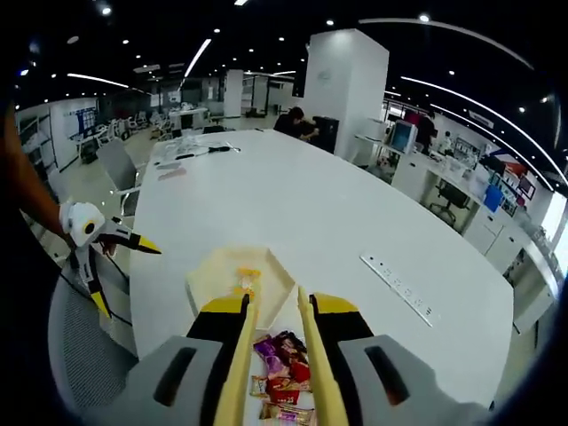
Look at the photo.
Who's farther from the camera here, the big rounded white counter seen at column 302, row 213 or the white pillar seen at column 348, row 89? Answer in a sentence. Of the pair the big rounded white counter seen at column 302, row 213 and the white pillar seen at column 348, row 89, the one farther out is the white pillar.
Determine whether pixel column 421, row 141 or pixel column 151, row 113 is closer to the camera. Answer in a sentence. Of the two, pixel column 421, row 141 and pixel column 151, row 113, the one nearest the camera is pixel column 421, row 141.
Depth-wise, which is further back, pixel column 285, row 198 or pixel column 317, row 283? Answer in a sentence. Comparing pixel column 285, row 198 with pixel column 317, row 283, the object at greater depth is pixel column 285, row 198.
